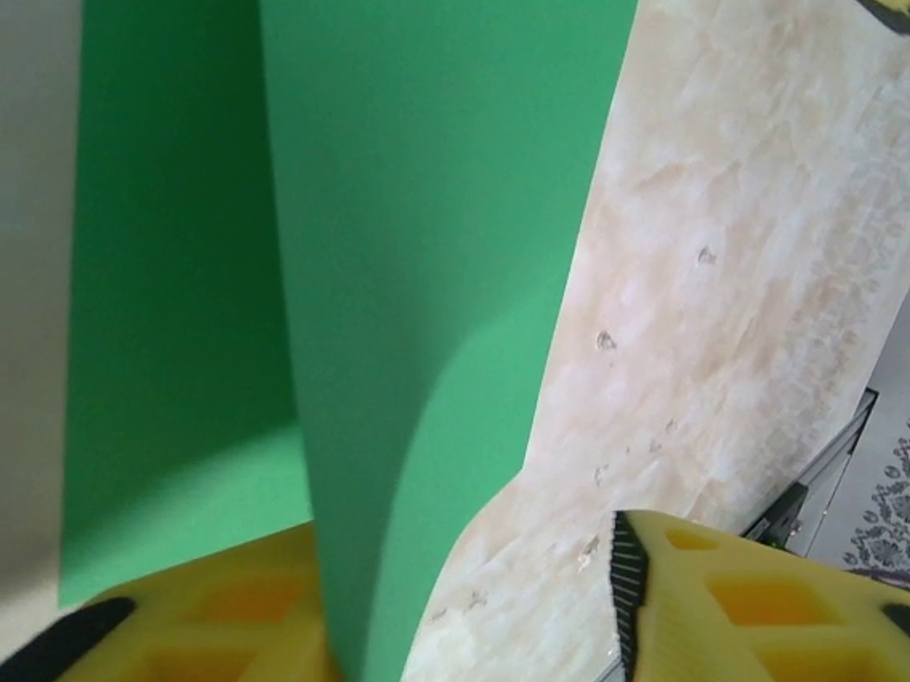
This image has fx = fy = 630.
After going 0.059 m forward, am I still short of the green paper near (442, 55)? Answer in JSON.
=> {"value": false}
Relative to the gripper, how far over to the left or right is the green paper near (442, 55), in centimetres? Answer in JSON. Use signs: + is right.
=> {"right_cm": -1.0}
